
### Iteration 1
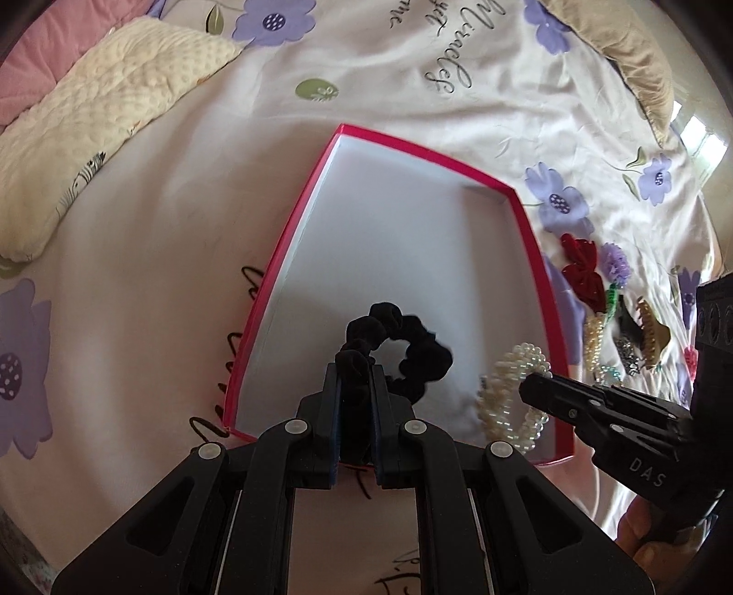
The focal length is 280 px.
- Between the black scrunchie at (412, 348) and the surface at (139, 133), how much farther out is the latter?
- 5.9 cm
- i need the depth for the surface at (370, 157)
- 26.8 cm
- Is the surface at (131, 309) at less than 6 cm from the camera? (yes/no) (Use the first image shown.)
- no

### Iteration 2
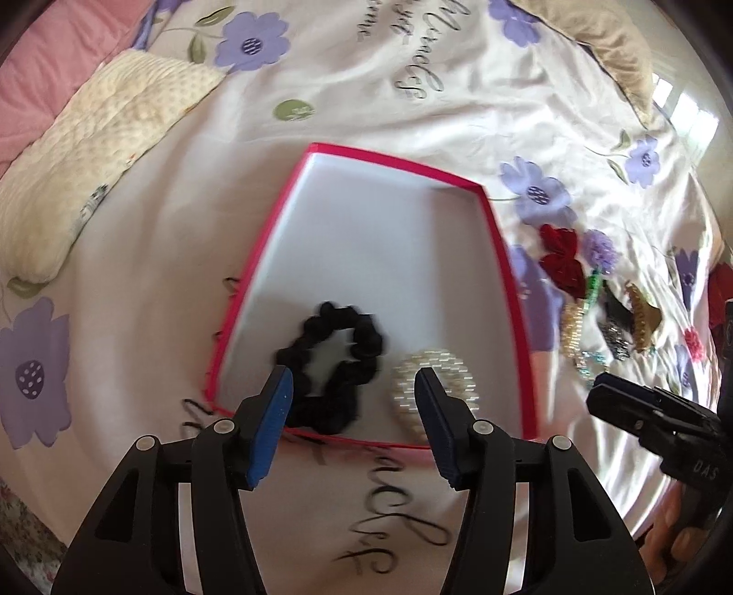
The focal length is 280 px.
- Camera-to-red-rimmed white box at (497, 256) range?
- 25.2 cm
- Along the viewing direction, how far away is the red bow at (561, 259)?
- 29.9 cm
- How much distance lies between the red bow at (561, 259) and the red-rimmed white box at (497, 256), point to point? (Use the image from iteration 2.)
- 14.2 cm
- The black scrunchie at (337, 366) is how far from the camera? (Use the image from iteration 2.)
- 17.3 cm
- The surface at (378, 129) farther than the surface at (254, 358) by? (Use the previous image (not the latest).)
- 14.4 cm
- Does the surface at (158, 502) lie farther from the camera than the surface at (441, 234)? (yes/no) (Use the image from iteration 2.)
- no
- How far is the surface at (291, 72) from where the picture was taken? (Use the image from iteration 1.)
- 29.6 cm
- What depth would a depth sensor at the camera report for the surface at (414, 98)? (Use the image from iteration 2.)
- 36.3 cm
